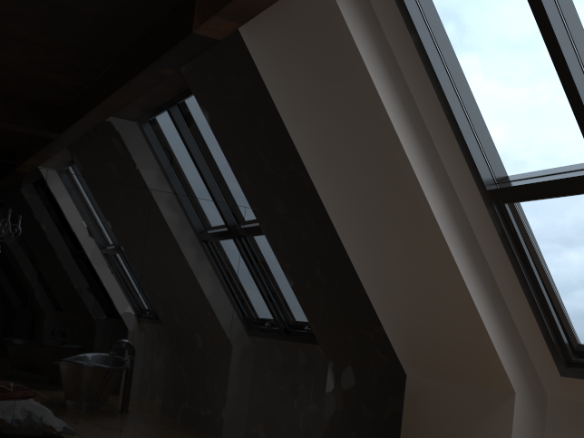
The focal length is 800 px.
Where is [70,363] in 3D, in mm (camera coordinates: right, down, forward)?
(-1332, 865, 4728)

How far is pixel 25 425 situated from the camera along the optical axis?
15.0ft

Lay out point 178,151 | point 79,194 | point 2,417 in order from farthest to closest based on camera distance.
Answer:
point 178,151
point 79,194
point 2,417

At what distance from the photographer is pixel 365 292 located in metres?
5.78

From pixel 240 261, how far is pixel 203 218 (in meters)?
0.39

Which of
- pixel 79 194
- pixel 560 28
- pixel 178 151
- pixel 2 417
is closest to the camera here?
pixel 560 28

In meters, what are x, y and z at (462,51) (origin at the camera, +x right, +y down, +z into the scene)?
(0.89, -0.88, 4.34)

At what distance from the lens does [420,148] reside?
4.72 meters

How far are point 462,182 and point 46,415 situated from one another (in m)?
2.80

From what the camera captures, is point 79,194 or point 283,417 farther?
point 283,417

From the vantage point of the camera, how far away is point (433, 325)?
17.4 ft

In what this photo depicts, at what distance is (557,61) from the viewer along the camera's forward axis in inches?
150

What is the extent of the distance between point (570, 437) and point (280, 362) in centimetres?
186

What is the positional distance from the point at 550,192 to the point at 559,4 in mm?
956

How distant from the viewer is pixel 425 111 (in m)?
4.70

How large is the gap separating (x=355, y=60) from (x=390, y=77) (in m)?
0.22

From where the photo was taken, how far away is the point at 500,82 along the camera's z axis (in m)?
4.24

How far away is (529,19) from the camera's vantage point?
12.9 ft

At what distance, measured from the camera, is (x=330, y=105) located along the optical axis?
5033 millimetres

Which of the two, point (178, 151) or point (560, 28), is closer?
point (560, 28)

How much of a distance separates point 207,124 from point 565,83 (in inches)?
91.4

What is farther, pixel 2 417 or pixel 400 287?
pixel 400 287

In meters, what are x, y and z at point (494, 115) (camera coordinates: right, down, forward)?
(1.07, -0.55, 4.38)
